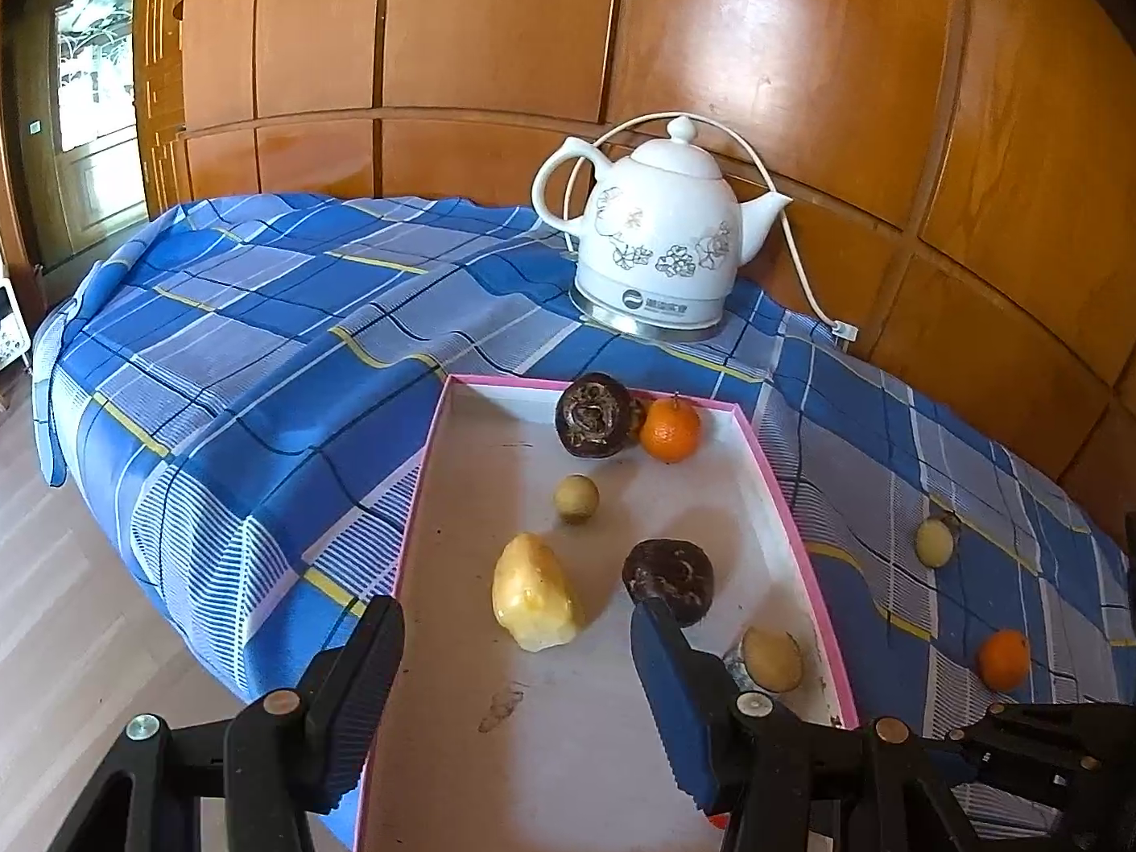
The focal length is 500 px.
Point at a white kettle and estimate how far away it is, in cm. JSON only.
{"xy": [664, 235], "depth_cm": 35.2}
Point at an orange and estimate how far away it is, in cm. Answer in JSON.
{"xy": [669, 435], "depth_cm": 27.4}
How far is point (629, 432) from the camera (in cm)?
27.6
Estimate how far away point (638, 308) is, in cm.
40.2
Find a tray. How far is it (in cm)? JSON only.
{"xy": [526, 820], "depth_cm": 14.9}
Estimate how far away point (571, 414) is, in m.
0.277
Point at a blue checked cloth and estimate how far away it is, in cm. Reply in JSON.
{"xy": [235, 388], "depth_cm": 31.8}
